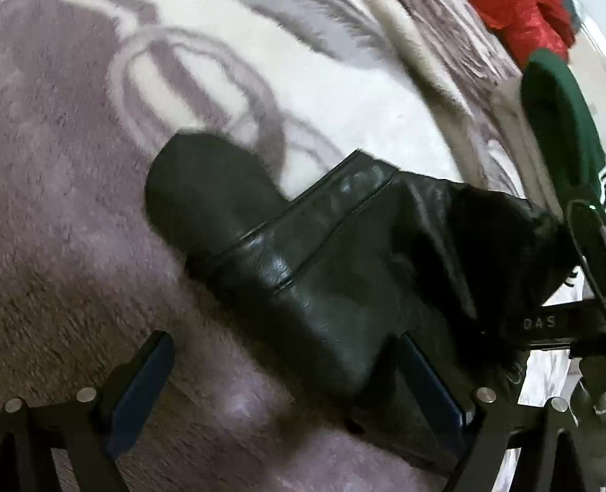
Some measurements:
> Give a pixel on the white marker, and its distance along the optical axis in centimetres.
no white marker in this image
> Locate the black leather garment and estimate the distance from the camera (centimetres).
x=321, y=270, 12 cm
